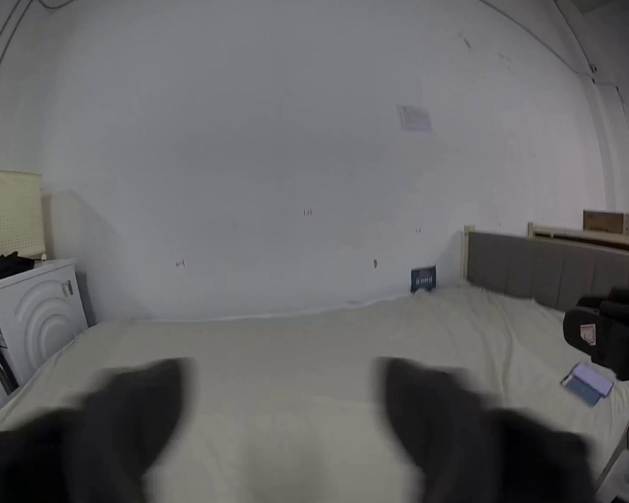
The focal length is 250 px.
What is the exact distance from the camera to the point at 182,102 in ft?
3.226

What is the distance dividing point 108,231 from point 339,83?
4.781 feet

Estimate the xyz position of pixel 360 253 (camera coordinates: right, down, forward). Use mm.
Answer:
(237, 12, 1251)

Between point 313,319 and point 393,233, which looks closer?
point 313,319

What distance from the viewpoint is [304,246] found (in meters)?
1.192

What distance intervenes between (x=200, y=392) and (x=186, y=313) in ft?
2.281

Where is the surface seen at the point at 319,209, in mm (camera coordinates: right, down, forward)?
(26, -200, 1184)

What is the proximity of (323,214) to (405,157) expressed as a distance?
0.562 metres

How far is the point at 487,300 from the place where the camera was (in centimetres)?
97.6

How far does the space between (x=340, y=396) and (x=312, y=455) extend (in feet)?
0.616

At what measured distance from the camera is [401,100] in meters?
1.185

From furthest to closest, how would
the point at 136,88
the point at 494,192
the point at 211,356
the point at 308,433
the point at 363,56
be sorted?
the point at 494,192
the point at 363,56
the point at 136,88
the point at 211,356
the point at 308,433

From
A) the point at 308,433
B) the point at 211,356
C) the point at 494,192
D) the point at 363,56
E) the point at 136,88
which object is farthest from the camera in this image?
the point at 494,192

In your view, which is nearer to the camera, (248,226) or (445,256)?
(248,226)

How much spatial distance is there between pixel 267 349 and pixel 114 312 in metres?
0.987

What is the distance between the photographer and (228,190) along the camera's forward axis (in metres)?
1.093

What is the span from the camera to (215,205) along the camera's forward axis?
1091 millimetres

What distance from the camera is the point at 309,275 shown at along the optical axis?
1215 millimetres

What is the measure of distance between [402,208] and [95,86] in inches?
76.20

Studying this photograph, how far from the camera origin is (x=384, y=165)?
3.990 ft

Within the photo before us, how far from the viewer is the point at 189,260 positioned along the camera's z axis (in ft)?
3.600

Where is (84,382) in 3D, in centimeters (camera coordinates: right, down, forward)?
(-67.0, 40.3, 44.5)

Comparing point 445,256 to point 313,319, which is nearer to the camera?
point 313,319
